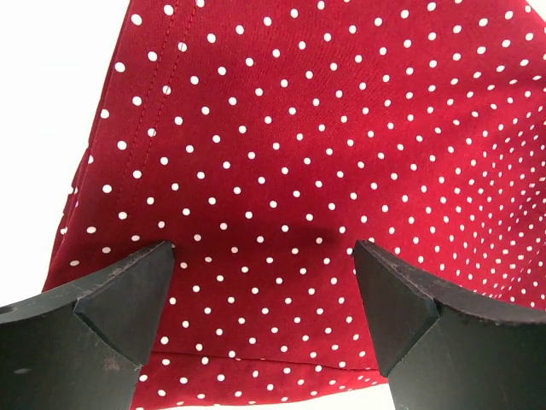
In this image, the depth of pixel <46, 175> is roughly 12.4cm.
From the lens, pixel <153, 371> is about 14.9cm away.
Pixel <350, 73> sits 14.5cm from the camera.
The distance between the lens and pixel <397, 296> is 9.8cm.
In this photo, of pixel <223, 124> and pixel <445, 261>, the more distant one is pixel <445, 261>.
